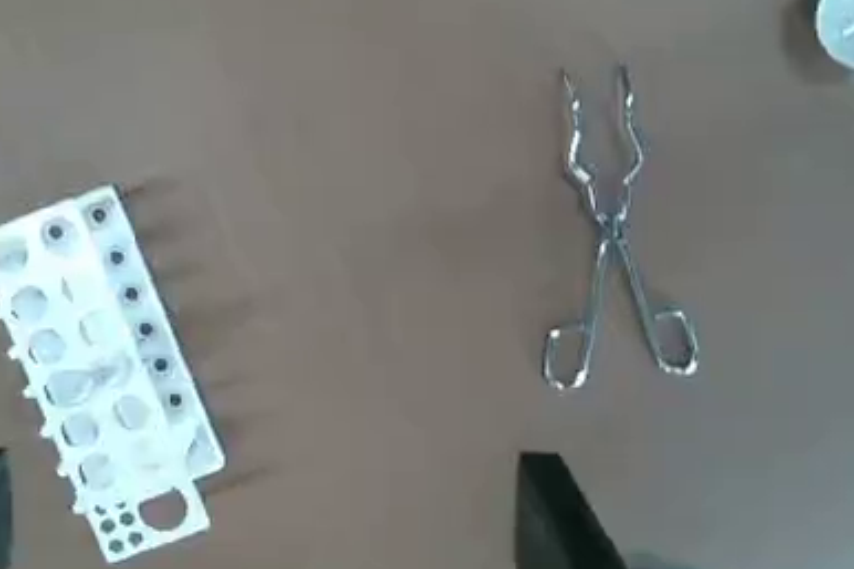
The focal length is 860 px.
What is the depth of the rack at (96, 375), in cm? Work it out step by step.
Actual size: about 22.3 cm
Edge pixels: (38, 208), (173, 540)
Apparent size = sqrt((173 - 38)^2 + (540 - 208)^2) = 358 px
Depth = focal length * actual size / apparent size = 860 * 22.3 / 358 = 53.6 cm
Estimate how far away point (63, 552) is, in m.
0.634
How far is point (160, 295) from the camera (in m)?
0.617
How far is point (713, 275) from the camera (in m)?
0.614
